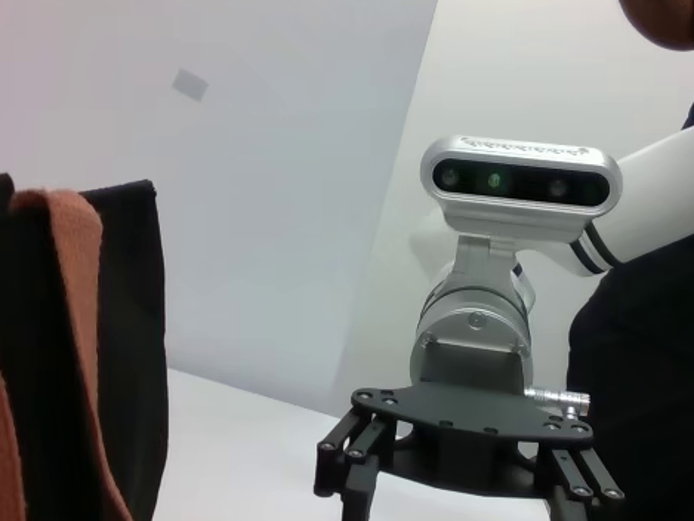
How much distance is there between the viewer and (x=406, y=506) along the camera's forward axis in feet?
2.141

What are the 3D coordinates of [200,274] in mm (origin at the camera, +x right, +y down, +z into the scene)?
(-139, 13, 849)

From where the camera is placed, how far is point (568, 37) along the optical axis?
1.614 meters

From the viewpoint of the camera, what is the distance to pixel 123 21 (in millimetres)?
819

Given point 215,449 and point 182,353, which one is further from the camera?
point 182,353

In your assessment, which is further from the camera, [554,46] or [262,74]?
[554,46]

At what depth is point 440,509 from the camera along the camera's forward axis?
0.673 meters

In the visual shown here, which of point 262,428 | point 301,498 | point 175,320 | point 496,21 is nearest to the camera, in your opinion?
point 301,498

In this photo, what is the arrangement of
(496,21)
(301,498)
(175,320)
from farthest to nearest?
(496,21) → (175,320) → (301,498)

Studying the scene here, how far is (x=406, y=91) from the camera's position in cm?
81.5

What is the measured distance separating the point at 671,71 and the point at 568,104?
18.3cm

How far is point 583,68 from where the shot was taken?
63.92 inches

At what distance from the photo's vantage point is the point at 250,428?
2.434 feet

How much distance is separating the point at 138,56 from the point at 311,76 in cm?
15.9

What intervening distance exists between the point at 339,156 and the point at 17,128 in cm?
29.9

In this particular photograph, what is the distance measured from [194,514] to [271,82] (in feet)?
1.380

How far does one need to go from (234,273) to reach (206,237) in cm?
4.3

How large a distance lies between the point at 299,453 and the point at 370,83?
0.335m

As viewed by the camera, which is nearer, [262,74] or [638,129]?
[262,74]

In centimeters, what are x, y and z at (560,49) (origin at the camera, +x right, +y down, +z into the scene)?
(37.3, -37.0, 161.7)

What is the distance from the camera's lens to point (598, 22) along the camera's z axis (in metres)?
1.610

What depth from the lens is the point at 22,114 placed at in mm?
829

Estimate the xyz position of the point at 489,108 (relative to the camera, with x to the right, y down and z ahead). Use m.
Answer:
(0.253, -0.271, 1.631)
